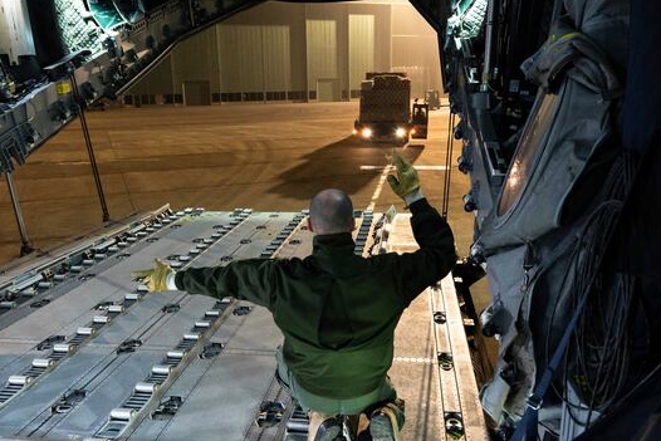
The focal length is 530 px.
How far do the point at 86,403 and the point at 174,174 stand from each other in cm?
1019

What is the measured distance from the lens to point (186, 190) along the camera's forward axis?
11.1 metres

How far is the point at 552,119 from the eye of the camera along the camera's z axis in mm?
2243

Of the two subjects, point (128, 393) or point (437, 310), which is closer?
point (128, 393)

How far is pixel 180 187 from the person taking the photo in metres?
11.3

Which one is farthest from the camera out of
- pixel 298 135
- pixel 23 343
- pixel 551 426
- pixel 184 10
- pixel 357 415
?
pixel 298 135

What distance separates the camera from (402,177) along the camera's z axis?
276cm

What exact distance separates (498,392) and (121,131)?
19178 mm

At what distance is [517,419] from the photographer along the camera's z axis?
7.96 feet

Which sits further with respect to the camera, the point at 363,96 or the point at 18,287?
the point at 363,96

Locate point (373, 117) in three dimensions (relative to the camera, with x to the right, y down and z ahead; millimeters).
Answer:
(1313, -3125, 16013)

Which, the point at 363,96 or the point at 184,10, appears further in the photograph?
the point at 363,96

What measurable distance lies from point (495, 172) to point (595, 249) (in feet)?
6.54

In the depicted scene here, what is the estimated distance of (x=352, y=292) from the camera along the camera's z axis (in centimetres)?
219

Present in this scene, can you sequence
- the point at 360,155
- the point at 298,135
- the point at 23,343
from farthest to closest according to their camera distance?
the point at 298,135
the point at 360,155
the point at 23,343

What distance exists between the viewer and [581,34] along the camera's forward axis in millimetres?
2039

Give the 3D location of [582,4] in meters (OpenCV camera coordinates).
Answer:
(1.02, -0.88, 2.15)

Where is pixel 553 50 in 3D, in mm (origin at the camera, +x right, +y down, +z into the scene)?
(904, -688, 2147)

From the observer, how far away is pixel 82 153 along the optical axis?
15.4 metres

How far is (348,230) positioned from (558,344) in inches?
37.5

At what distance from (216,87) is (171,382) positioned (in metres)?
26.3

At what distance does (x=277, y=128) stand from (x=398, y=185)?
17102 mm

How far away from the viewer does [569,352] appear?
6.68 ft
